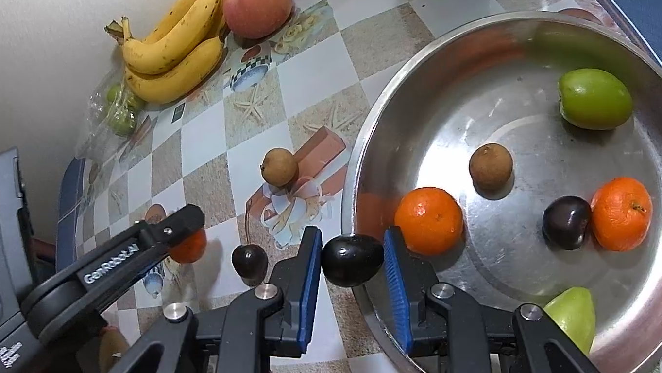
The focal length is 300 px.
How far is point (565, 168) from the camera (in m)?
0.144
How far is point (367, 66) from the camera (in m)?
0.219
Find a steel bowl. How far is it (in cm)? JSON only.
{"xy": [484, 82], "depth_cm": 17.5}
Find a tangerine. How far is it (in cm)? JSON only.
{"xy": [430, 220], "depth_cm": 14.1}
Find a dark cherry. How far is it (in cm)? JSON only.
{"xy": [351, 260], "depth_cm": 10.9}
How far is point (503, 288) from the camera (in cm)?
13.9
